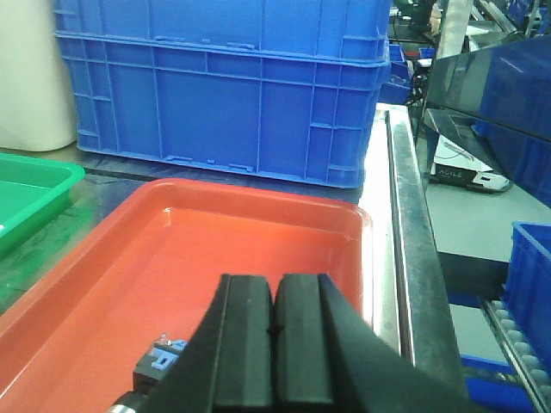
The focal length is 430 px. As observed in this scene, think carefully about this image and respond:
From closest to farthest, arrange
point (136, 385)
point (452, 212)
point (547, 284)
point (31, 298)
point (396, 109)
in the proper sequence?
point (136, 385)
point (31, 298)
point (547, 284)
point (396, 109)
point (452, 212)

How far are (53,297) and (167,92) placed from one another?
11.98 inches

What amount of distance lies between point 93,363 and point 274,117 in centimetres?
34.1

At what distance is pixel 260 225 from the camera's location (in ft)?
1.553

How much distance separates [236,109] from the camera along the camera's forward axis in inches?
21.35

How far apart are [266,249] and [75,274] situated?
17.7 cm

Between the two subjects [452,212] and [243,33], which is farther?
[452,212]

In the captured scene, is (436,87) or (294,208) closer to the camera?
(294,208)

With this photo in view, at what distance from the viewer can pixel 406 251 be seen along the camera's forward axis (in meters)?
0.413

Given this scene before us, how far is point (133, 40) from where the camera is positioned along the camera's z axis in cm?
52.6

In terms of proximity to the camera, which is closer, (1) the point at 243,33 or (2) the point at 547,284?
(1) the point at 243,33

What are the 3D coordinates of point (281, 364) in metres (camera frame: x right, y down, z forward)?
(0.001, 0.033, 0.082)

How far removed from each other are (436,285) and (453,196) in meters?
1.911

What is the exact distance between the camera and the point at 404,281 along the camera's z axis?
378mm

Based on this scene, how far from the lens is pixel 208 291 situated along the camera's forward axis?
37.9 centimetres

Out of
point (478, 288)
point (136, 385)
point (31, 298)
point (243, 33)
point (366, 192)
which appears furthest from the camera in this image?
point (478, 288)

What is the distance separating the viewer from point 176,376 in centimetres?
7.5

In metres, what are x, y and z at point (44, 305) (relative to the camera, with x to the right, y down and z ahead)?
(-0.173, 0.085, 0.326)

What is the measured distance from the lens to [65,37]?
542 millimetres

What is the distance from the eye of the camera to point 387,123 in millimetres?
780

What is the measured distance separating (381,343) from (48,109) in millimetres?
630

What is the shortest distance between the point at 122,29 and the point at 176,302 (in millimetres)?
352

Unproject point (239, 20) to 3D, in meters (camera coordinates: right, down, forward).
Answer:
(-0.039, -0.200, 0.495)
